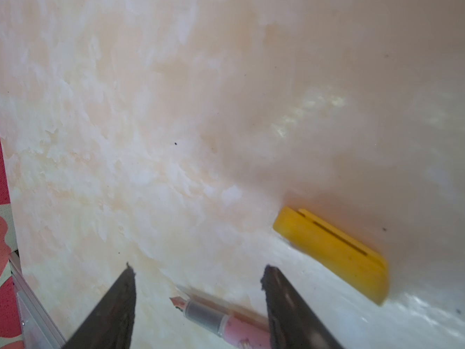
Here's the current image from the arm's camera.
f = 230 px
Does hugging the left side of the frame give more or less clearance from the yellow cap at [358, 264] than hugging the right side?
More.
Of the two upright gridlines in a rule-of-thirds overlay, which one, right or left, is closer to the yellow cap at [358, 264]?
Right.
